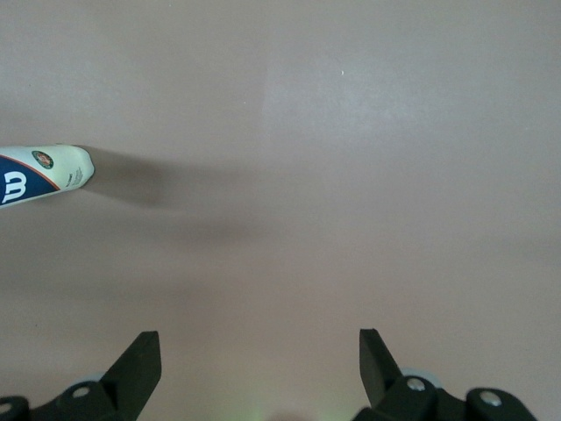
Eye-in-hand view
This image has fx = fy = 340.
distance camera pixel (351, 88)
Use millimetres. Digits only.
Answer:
532
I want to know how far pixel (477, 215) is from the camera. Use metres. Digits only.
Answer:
0.574
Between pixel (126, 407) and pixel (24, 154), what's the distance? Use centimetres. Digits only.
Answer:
43.1
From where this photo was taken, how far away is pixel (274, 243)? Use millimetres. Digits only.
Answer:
594
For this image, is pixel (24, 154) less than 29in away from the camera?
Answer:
Yes
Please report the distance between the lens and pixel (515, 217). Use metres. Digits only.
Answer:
0.574
